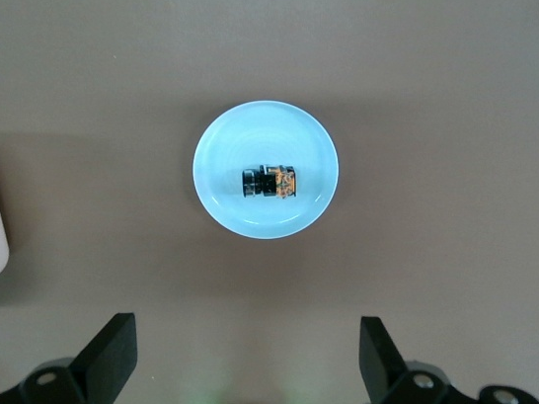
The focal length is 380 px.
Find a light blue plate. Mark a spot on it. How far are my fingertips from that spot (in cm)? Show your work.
Where the fingertips would meet: pixel (251, 325), depth ≈ 16.4 cm
Light blue plate: pixel (260, 132), depth ≈ 48.7 cm
Forward = object depth - fingertip depth = 48.7 - 16.4 = 32.3 cm
Right of the fingertips ≈ -1.0 cm
Down from the fingertips ≈ -12.8 cm
Distance = √(forward² + right² + down²) = √(32.3² + (-1.0)² + (-12.8)²) = 34.8 cm
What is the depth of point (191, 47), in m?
0.45
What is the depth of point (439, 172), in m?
0.51
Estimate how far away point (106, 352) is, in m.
0.12
